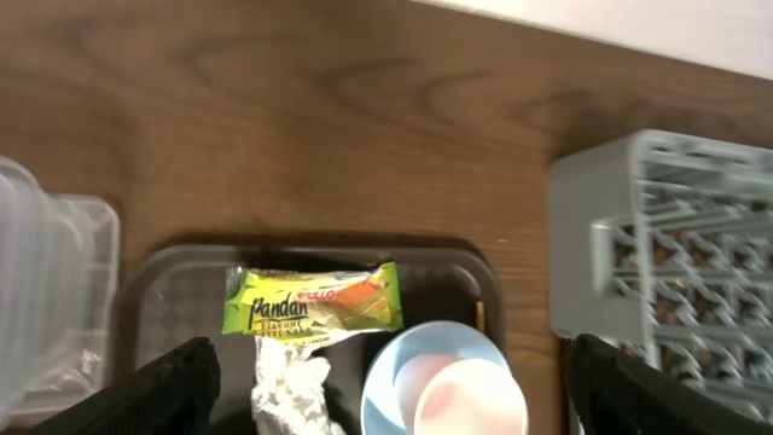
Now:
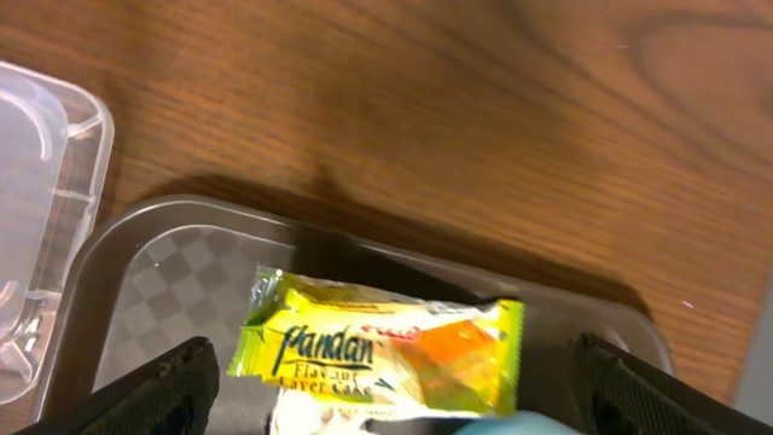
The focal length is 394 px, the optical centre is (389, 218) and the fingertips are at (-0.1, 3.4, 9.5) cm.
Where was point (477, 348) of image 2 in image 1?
[372, 294]
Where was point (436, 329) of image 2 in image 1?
[344, 289]
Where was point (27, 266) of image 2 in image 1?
[79, 318]
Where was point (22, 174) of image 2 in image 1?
[67, 262]
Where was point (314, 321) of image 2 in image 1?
[267, 294]
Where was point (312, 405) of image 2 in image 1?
[279, 347]
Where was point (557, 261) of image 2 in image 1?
[412, 234]
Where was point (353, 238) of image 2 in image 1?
[281, 247]
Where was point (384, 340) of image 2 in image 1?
[313, 301]
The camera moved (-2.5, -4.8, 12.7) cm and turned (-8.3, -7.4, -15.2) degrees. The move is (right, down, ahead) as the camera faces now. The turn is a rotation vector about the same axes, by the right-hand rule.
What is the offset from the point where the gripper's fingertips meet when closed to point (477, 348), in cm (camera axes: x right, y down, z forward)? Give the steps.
Match in image 1: (372, 294)
Lens distortion: small
Corrected for the turn = (372, 294) rotated by (8.3, 7.4, 15.2) degrees = (411, 236)
Parallax in y = 236 - 348 = -112 px
Pixels from centre = 236 - 218 = 18 px
Depth = (focal length * move down - pixels from centre * move ahead) / parallax = (394 * (-4.8) - 18 * 12.7) / (-112) = (-1891.2 - 228.6) / (-112) = -2119.8 / (-112) = 18.9 cm
Right of the camera = (x - centre x) * depth / focal length = (477 - 389) * 18.9 / 394 = 4.2 cm
Down from the camera = (y - centre y) * depth / focal length = (348 - 218) * 18.9 / 394 = 6.2 cm
Offset = (right, down, depth) - fingertips = (4.2, 6.2, 18.9) - (-0.1, 3.4, 9.5) = (4.3, 2.8, 9.4) cm
Is that point where the fingertips would close? no
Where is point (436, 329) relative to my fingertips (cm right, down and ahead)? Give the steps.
Match in image 1: (344, 289)
Lens distortion: small
Corrected for the turn = (344, 289) rotated by (8.3, 7.4, 15.2) degrees = (386, 224)
Parallax in y = 224 - 329 = -105 px
Pixels from centre = 224 - 218 = 6 px
Depth = (focal length * move down - pixels from centre * move ahead) / parallax = (394 * (-4.8) - 6 * 12.7) / (-105) = (-1891.2 - 76.2) / (-105) = -1967.4 / (-105) = 18.7 cm
Right of the camera = (x - centre x) * depth / focal length = (436 - 389) * 18.7 / 394 = 2.2 cm
Down from the camera = (y - centre y) * depth / focal length = (329 - 218) * 18.7 / 394 = 5.3 cm
Offset = (right, down, depth) - fingertips = (2.2, 5.3, 18.7) - (-0.1, 3.4, 9.5) = (2.3, 1.9, 9.2) cm
Is that point where the fingertips would close? no
